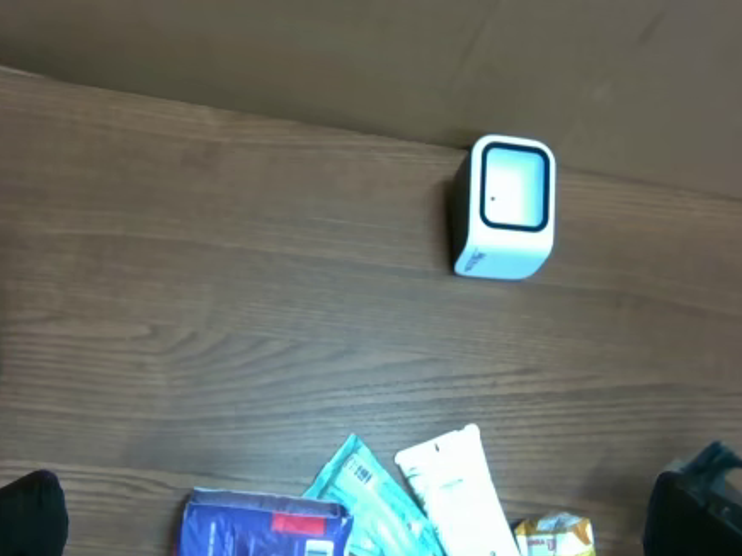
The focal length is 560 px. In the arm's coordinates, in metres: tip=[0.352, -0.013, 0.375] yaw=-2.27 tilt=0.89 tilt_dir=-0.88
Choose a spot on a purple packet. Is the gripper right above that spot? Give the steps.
Purple packet: pixel (262, 543)
Going straight down, the gripper lands at: (241, 535)
Offset right in the picture ≈ 0.016 m
Offset up in the picture ≈ -0.005 m
Picture right, in the arm's axes = (cos(yaw), sin(yaw)) = (cos(-2.27), sin(-2.27)) = (-0.644, -0.765)
Picture up, in the arm's axes = (-sin(yaw), cos(yaw)) = (0.765, -0.644)
Move = offset right × picture right + offset up × picture up = 0.016 × (-0.644, -0.765) + (-0.005) × (0.765, -0.644) = (-0.014, -0.009) m
Target = tip + move = (0.352, -0.013) + (-0.014, -0.009) = (0.338, -0.022) m
Distance to move = √((-0.014)² + (-0.009)²) = 0.017 m
Lined up (within 0.02 m)? 0.017 < 0.02, so yes
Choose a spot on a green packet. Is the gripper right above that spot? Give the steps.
Green packet: pixel (395, 544)
Going straight down, the gripper lands at: (241, 535)
Offset right in the picture ≈ 0.122 m
Offset up in the picture ≈ -0.005 m
Picture right, in the arm's axes = (cos(yaw), sin(yaw)) = (cos(-2.27), sin(-2.27)) = (-0.644, -0.765)
Picture up, in the arm's axes = (-sin(yaw), cos(yaw)) = (0.765, -0.644)
Move = offset right × picture right + offset up × picture up = 0.122 × (-0.644, -0.765) + (-0.005) × (0.765, -0.644) = (-0.082, -0.090) m
Target = tip + move = (0.352, -0.013) + (-0.082, -0.090) = (0.270, -0.103) m
Distance to move = √((-0.082)² + (-0.090)²) = 0.122 m
Lined up (within 0.02 m)? 0.122 ≥ 0.02, so no
